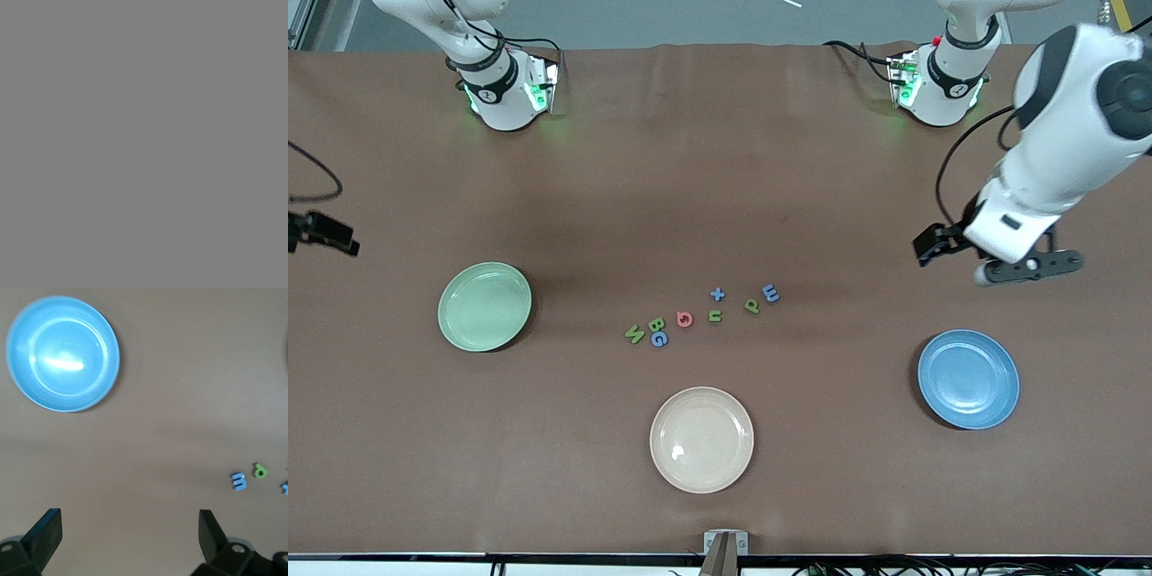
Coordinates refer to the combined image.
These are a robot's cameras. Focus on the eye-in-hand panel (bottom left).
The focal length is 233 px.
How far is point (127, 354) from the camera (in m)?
0.445
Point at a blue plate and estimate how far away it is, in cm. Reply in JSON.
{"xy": [62, 353], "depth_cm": 43.7}
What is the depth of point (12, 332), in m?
0.407
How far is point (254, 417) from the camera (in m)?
0.477
